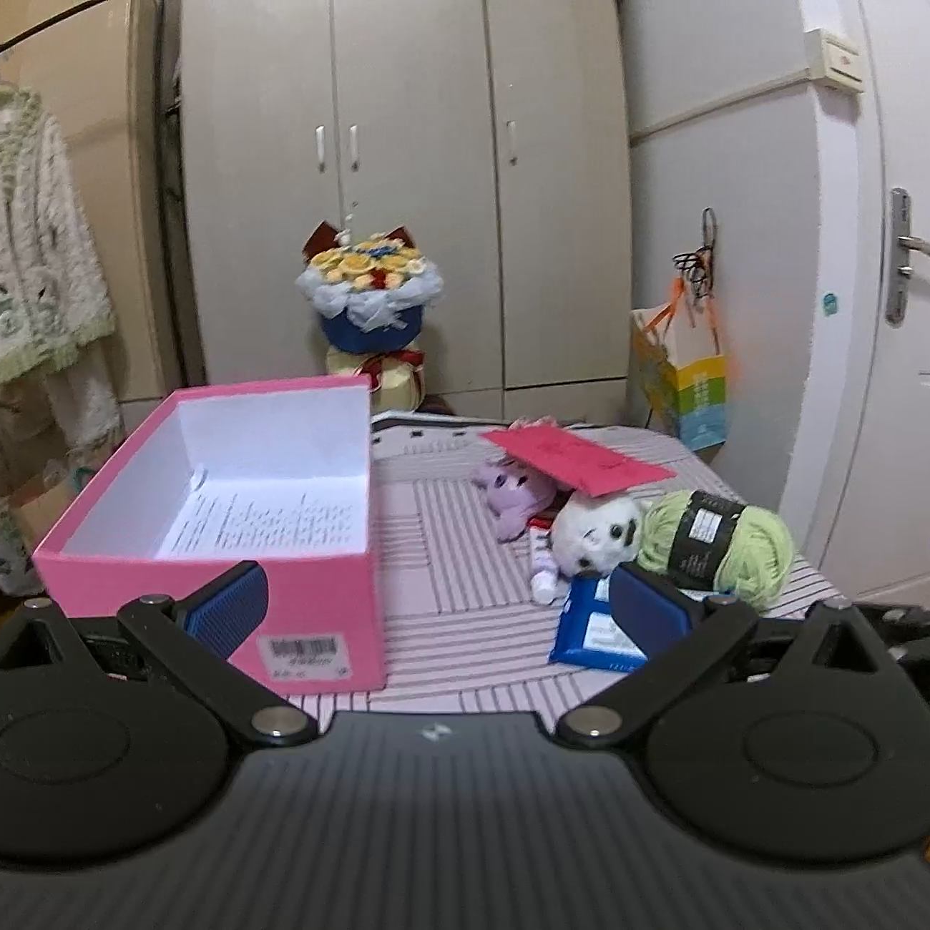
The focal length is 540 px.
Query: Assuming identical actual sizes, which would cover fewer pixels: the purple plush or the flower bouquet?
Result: the flower bouquet
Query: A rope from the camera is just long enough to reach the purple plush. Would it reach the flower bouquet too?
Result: no
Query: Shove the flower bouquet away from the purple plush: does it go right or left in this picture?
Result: left
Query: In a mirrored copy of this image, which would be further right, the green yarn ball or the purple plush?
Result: the purple plush
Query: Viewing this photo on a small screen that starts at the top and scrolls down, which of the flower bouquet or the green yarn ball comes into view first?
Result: the flower bouquet
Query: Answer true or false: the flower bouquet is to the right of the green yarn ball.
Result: false
